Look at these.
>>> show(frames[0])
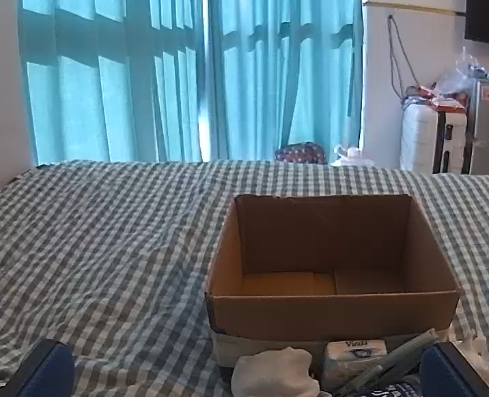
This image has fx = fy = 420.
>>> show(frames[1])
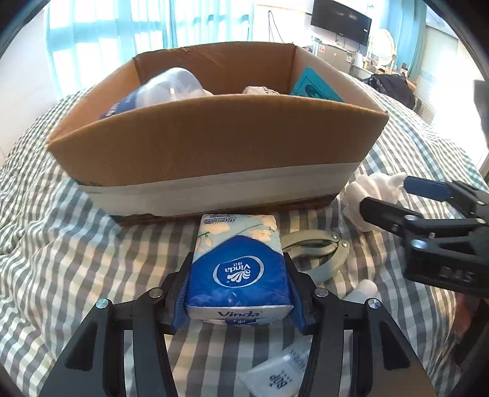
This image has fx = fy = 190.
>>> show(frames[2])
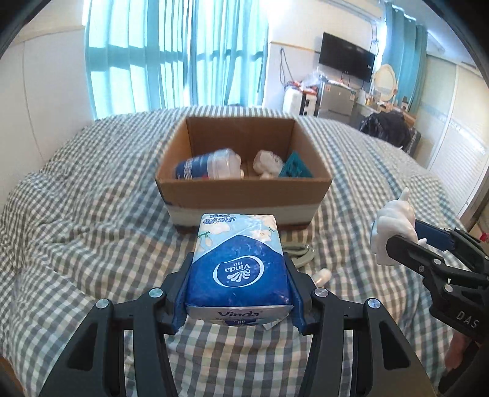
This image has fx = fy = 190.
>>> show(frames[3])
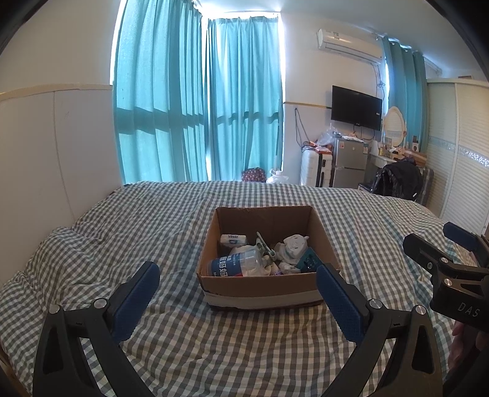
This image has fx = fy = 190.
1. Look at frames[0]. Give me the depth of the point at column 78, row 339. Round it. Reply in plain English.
Somewhere near 41 centimetres.
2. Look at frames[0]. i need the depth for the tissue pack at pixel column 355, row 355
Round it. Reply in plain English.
Somewhere near 31 centimetres.
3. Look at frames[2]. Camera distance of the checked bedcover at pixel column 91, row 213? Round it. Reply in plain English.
27 centimetres.
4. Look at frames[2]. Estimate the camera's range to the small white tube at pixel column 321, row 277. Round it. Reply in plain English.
About 22 centimetres.
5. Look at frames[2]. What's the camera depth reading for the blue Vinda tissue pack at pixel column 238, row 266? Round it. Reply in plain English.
About 9 centimetres from the camera.
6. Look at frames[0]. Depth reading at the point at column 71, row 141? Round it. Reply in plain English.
Roughly 121 centimetres from the viewpoint.
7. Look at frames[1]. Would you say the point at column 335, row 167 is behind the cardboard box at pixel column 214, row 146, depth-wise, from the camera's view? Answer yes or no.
yes
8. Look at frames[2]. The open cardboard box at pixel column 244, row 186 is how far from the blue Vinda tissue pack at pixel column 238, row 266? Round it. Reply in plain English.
Roughly 13 centimetres in a straight line.
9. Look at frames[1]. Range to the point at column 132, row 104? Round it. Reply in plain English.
Approximately 9 centimetres.
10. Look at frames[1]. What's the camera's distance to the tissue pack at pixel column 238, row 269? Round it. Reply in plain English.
I'd estimate 9 centimetres.
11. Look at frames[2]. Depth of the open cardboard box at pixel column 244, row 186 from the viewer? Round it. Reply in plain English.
Somewhere near 21 centimetres.
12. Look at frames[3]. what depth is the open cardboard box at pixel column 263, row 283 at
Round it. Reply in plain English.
About 25 centimetres from the camera.
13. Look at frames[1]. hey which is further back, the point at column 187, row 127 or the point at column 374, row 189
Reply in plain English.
The point at column 374, row 189 is more distant.
